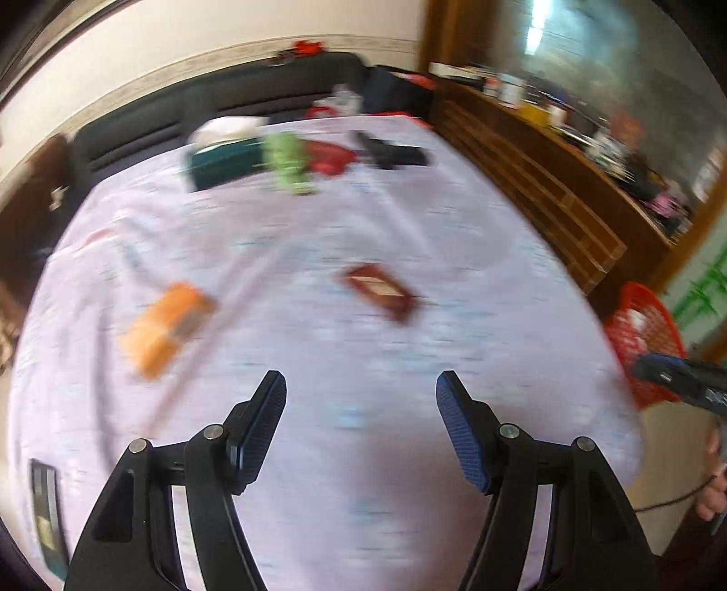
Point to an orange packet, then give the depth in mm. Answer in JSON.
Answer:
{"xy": [167, 326], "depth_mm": 219}

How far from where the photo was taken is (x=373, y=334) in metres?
0.260

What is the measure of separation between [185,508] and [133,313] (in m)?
0.222

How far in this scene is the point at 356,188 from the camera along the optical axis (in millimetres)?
389

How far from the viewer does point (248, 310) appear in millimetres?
264

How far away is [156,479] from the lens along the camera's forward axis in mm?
48

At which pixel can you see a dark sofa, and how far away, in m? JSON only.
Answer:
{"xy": [254, 90], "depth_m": 1.010}

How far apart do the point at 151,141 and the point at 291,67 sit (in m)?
0.809

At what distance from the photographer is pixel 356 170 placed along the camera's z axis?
421 millimetres

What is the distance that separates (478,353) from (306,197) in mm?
304

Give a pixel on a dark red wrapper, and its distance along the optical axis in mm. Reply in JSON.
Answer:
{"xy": [382, 290], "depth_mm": 256}

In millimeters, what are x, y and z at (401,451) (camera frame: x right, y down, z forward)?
(31, 119, 199)

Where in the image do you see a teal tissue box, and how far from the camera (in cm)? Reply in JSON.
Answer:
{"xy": [226, 161], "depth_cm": 37.3}

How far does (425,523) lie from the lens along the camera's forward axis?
0.163 meters

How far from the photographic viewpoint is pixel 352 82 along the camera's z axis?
110.6cm

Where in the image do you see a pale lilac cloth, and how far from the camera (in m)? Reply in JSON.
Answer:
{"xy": [363, 478], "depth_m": 0.185}

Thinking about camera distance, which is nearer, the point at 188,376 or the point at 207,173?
the point at 188,376

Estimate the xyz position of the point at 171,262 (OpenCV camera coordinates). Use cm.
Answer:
(-24.3, -5.1, 29.5)

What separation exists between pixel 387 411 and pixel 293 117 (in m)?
1.418

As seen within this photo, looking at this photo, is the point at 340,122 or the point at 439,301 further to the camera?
the point at 340,122

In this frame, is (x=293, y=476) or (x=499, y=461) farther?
(x=293, y=476)

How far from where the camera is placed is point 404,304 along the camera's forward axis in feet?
0.881
